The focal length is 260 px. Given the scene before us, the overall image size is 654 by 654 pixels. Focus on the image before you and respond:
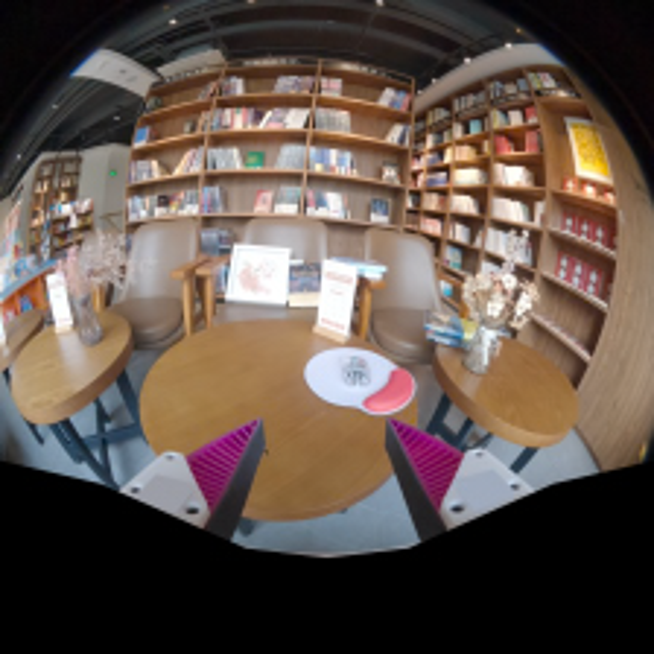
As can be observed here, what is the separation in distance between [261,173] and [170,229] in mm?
1089

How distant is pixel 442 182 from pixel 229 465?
3.881m

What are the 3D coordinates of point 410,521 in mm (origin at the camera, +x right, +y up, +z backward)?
(306, -721, -693)

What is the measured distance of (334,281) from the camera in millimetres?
696

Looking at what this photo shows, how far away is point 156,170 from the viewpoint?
5.115ft

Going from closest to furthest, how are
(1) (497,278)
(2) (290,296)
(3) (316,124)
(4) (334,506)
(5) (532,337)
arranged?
(4) (334,506), (1) (497,278), (2) (290,296), (3) (316,124), (5) (532,337)

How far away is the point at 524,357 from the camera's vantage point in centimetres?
76.6

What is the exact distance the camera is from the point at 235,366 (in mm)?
563

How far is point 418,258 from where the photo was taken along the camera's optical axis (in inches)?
54.58

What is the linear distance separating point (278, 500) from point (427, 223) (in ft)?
13.216

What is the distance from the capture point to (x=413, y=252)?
4.517 feet

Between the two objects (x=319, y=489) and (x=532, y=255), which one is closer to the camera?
(x=319, y=489)

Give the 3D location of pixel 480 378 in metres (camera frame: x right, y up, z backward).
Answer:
(0.437, -0.149, -0.625)

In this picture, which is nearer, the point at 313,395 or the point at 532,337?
the point at 313,395

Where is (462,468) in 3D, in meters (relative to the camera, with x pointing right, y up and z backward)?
(0.058, -0.061, -0.085)

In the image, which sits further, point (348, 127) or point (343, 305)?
point (348, 127)

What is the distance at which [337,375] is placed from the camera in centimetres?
58.4

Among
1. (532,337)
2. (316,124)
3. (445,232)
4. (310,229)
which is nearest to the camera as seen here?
(310,229)

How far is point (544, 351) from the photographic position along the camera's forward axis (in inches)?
64.50

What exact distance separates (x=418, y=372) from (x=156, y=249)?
182.5 cm

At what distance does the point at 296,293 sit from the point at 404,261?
636 mm

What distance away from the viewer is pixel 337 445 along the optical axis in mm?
400

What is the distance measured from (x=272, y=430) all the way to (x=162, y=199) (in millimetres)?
2361
